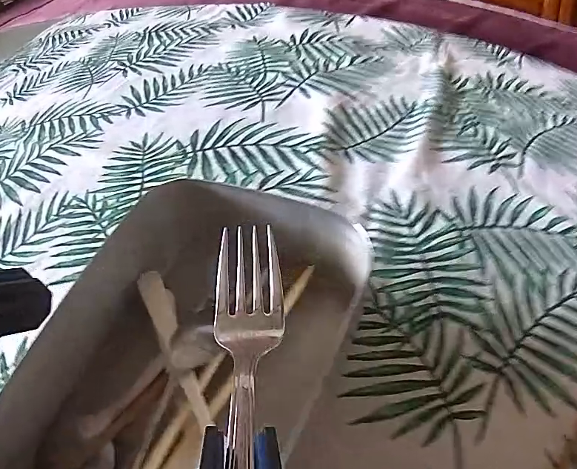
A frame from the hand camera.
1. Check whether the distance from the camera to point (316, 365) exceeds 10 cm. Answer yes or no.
yes
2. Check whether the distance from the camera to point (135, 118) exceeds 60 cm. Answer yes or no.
no
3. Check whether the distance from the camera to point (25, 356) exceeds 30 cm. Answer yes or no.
no
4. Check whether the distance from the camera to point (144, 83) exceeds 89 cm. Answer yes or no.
no
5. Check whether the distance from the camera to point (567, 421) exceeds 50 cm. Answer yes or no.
no
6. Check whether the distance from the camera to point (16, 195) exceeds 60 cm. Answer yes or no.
no
